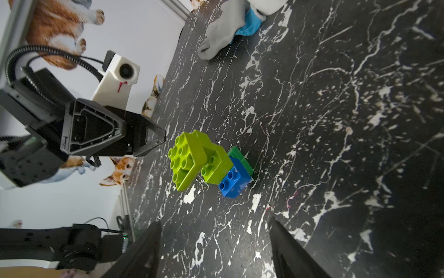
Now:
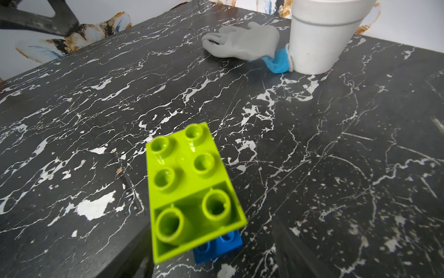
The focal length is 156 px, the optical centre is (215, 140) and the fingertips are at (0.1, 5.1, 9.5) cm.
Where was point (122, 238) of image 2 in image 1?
[205, 205]
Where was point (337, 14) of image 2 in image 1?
out of view
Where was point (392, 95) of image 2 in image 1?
out of view
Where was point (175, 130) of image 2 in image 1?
[207, 132]
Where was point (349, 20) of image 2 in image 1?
out of view
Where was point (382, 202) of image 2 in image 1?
[365, 85]
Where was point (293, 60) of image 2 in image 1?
[260, 10]
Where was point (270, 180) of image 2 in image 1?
[269, 126]
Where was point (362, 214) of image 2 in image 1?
[345, 108]
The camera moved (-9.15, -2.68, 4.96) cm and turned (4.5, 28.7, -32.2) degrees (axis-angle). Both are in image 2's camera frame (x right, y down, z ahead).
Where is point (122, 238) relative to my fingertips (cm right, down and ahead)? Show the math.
Same point in image 1: (205, 205)
Lens distortion: small, but non-square pixels can throw off triangulation
Depth ≈ 14.1 cm
Right of the camera ≈ -8.4 cm
Down from the camera ≈ 8.3 cm
From the fingertips = (right, down, depth) - fingertips = (-8.4, 8.3, 14.1) - (0.1, 5.1, 9.5) = (-8.5, 3.2, 4.6) cm
Is that point where the fingertips would close? no
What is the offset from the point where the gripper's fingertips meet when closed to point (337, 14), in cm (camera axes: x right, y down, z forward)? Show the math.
Same point in image 1: out of view, so can't triangulate
Depth ≈ 17.4 cm
Right of the camera ≈ 13.7 cm
Down from the camera ≈ -13.2 cm
From the fingertips = (right, down, depth) - fingertips = (13.7, -13.2, 17.4) - (0.1, 5.1, 9.5) = (13.6, -18.3, 7.9) cm
Is that point where the fingertips would close? no
